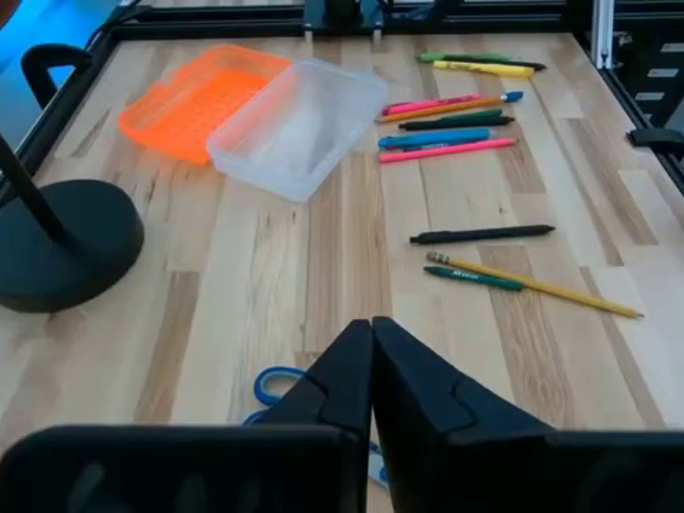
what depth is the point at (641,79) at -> About 78.3 centimeters from the camera.
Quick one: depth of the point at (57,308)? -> Close to 40.0 centimeters.
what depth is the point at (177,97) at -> Roughly 60.7 centimeters from the viewpoint.
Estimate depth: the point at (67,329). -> About 39.1 centimeters.
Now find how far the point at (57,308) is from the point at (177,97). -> Looks like 33.2 centimeters.
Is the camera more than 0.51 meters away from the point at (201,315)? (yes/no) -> No
